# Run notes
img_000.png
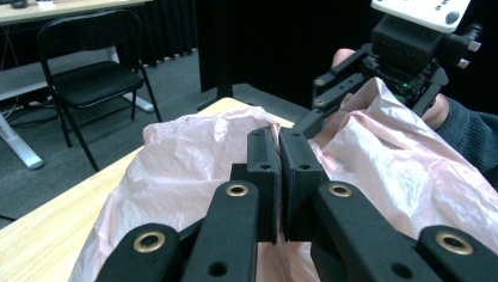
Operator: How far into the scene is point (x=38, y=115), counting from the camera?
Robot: Estimated at 1.78 m.
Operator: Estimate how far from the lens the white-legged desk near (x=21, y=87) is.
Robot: The depth is 1.50 m.
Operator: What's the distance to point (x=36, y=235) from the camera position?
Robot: About 0.47 m.
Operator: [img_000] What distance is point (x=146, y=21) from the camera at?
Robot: Point (x=146, y=21) sits about 2.23 m away.
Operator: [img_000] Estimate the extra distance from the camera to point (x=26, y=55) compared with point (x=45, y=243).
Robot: About 1.19 m further away.
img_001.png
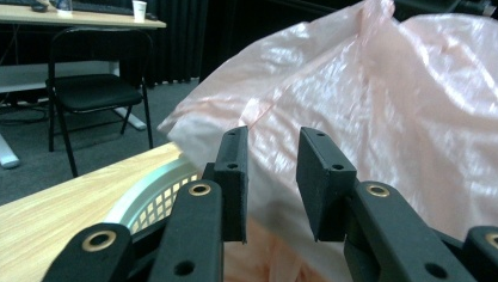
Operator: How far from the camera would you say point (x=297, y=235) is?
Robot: 0.14 m or so.
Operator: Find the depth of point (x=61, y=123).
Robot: 1.19 m or so.
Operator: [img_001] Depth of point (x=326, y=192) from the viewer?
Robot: The camera is 0.08 m from point (x=326, y=192).
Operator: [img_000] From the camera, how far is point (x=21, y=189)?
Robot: Close to 1.31 m.
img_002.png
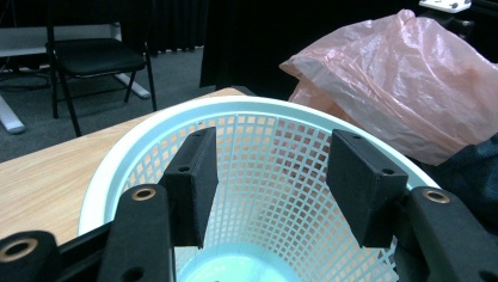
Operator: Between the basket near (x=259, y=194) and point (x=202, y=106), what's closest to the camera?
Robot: Should be point (x=202, y=106).
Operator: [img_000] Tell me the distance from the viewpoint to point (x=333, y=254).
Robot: Approximately 0.07 m.
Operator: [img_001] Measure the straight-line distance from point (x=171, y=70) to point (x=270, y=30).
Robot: Close to 1.48 m.
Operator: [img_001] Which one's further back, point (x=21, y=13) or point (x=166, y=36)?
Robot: Point (x=166, y=36) is the more distant one.
